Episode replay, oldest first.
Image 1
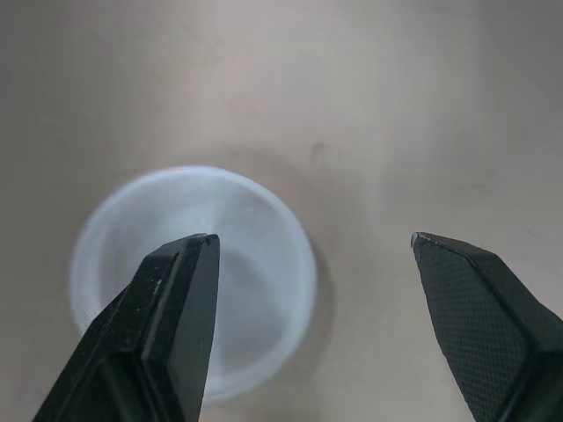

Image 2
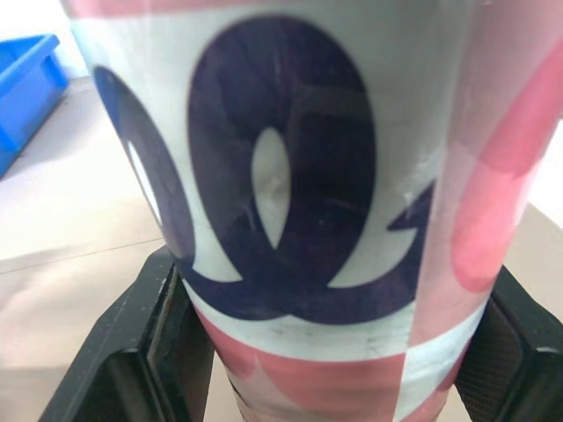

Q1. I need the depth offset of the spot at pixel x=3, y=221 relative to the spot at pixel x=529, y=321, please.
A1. ~0.188 m

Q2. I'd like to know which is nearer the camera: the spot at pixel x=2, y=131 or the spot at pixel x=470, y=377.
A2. The spot at pixel x=470, y=377

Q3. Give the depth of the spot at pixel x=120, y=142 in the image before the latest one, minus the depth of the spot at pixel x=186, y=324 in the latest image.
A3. 0.039 m

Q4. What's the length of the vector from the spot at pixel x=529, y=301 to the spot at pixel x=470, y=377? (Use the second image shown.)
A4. ~0.019 m

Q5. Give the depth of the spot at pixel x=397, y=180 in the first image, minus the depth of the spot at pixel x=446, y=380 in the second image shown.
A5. 0.045 m

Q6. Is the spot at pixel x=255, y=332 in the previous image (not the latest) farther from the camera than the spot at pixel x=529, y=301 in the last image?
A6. Yes

